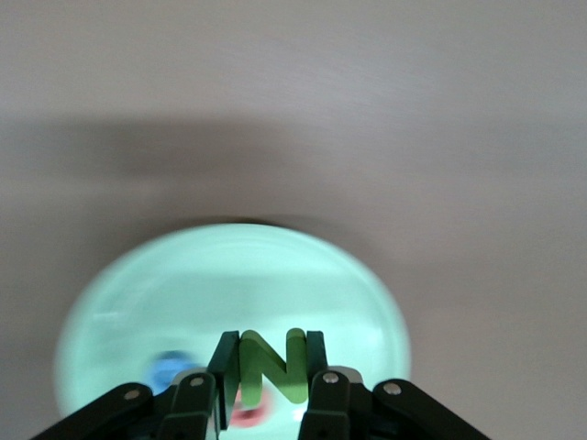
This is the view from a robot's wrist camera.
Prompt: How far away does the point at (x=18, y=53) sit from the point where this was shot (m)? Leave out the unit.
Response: 0.178

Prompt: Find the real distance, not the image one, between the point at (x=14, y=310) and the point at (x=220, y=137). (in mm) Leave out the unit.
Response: 162

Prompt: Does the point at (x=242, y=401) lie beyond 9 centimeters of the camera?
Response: yes

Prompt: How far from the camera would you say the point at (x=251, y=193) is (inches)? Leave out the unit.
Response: 8.2

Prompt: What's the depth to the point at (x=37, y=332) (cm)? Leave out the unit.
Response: 21.6

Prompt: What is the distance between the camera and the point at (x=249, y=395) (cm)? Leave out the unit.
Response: 14.8

